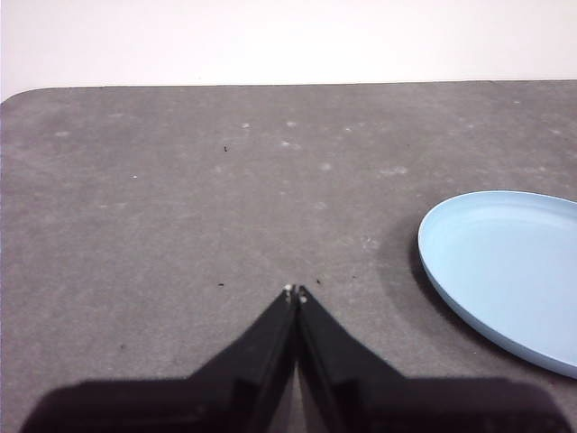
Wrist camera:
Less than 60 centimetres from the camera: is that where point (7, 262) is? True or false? True.
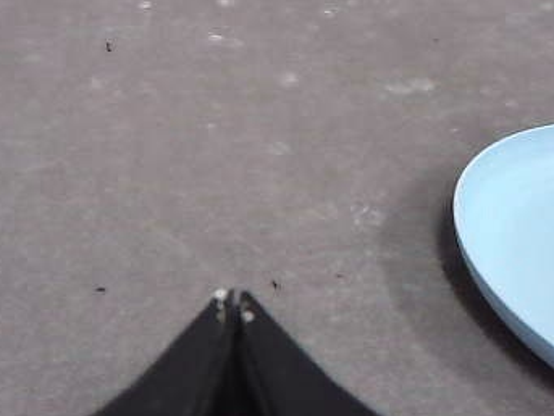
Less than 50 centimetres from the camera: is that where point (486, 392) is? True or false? True.
